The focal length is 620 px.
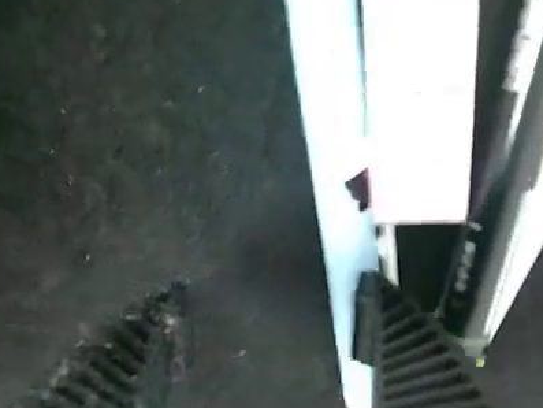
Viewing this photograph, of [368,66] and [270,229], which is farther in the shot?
[270,229]

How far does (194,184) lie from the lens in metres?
0.129

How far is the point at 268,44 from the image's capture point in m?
0.114

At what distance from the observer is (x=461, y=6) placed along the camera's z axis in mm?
99

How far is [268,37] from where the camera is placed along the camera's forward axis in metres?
0.113

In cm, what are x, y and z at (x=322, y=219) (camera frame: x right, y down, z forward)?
(1.0, 0.3, 12.7)

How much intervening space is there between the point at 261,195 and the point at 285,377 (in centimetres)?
5.2

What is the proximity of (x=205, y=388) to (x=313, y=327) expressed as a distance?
0.034 meters

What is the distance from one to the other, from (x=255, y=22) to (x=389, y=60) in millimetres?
25

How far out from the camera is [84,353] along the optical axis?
10.4cm

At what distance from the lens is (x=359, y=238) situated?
0.421 feet

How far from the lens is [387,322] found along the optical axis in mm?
115

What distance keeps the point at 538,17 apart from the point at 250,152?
0.055m

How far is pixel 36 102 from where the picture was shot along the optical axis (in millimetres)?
121

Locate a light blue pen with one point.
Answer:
[316, 100]

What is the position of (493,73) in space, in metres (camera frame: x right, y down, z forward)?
(0.039, -0.023, 0.113)
